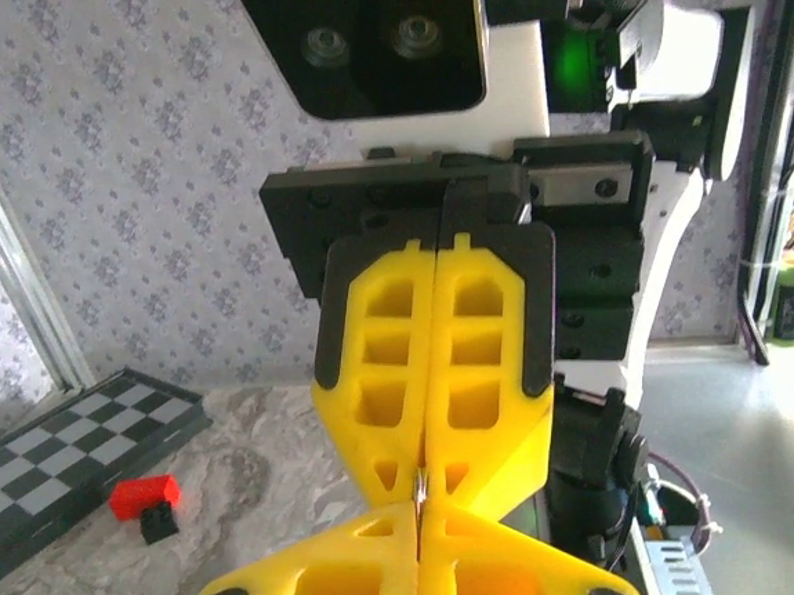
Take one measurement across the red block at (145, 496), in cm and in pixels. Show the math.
True size ≈ 7.2 cm
Edges: (108, 502), (180, 492)
Apparent size = √((180 − 108)² + (502 − 492)²) = 73 px
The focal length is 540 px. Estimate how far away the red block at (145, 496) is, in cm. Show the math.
Distance from the camera = focal length × true size / apparent size = 540 × 7.2 / 73 = 53.3 cm
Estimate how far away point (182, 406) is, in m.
0.677
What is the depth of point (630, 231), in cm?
14.5
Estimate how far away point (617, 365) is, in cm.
40.2
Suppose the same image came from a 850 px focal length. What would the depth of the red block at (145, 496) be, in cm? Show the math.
Distance from the camera = focal length × true size / apparent size = 850 × 7.2 / 73 = 83.8 cm
